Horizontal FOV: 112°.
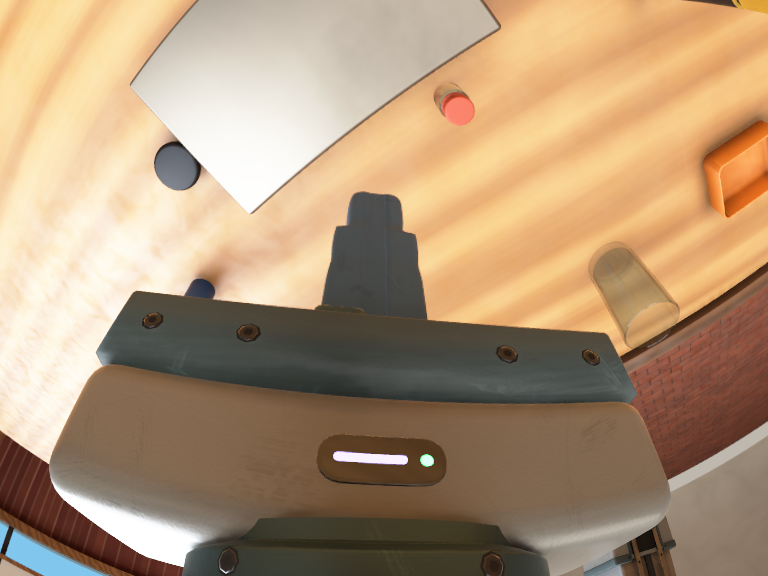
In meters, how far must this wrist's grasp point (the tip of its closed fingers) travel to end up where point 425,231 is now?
0.154

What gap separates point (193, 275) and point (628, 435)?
356mm

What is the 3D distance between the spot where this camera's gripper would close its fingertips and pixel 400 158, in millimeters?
128

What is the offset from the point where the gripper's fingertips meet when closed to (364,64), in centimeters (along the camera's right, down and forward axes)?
(-0.7, -9.4, 3.5)

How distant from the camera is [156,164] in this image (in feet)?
0.822

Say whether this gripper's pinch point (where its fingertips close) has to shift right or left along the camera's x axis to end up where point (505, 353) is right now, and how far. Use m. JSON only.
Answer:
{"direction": "right", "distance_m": 0.028}

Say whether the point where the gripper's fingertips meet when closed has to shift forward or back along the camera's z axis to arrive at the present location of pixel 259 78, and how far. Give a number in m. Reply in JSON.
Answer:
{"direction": "forward", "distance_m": 0.040}

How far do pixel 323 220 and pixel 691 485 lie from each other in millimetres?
4744

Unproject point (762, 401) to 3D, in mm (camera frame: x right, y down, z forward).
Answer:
(3025, 907, 2014)

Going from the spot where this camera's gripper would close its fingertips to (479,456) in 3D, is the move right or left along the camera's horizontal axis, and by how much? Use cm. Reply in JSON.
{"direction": "right", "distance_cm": 1.9}

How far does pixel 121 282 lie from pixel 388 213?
33.6 centimetres

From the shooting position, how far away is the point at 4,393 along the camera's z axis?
20.24 inches

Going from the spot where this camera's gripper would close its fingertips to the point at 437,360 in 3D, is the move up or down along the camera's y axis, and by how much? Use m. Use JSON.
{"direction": "down", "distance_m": 0.044}

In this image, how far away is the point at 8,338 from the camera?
405 millimetres

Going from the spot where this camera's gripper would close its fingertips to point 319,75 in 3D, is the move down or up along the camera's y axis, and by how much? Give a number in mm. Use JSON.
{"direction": "up", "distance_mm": 90}

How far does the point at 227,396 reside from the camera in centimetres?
5.9

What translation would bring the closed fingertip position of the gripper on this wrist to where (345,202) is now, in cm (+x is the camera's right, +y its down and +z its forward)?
(-2.5, -3.5, 13.3)

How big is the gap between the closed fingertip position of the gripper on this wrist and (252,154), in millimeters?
116

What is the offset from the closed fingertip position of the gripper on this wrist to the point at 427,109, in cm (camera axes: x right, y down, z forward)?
(3.4, -9.1, 8.8)

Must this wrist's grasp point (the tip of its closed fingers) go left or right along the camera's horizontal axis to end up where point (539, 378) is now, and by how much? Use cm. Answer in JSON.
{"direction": "right", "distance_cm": 3.4}
